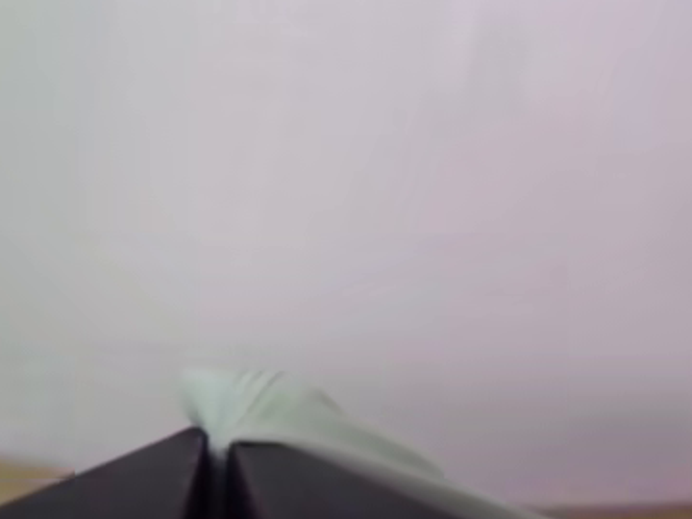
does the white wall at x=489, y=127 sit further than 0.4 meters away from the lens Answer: yes
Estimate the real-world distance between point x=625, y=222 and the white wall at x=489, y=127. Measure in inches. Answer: Close to 7.6 inches.
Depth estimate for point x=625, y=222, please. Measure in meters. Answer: Depth: 0.642 meters.
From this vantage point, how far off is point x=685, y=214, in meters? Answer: Its depth is about 0.660 meters.
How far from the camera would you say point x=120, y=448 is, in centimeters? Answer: The camera is 58.4 centimeters from point x=120, y=448.
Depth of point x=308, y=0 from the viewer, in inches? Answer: 19.5 inches or so.
